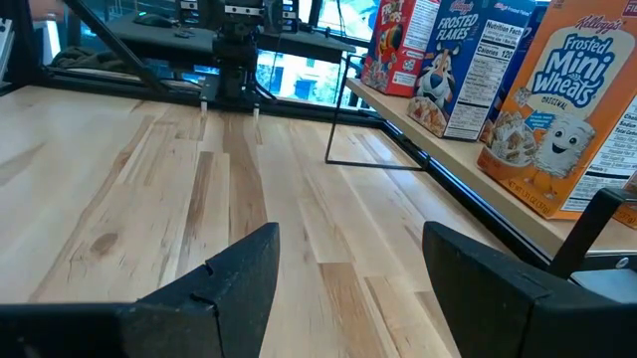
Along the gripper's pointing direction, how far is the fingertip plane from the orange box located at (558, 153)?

Around 7.9 cm

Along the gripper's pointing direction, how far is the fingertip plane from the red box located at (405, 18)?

Around 34.3 cm

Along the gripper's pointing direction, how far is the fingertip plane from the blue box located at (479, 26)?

Around 18.6 cm

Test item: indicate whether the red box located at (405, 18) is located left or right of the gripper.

Right

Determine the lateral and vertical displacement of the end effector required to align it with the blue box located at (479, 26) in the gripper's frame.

Right: 11.3 cm, up: 8.1 cm

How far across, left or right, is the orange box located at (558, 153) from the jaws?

Right: 12.2 cm

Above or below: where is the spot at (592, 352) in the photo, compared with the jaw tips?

Below

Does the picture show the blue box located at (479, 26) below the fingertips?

No

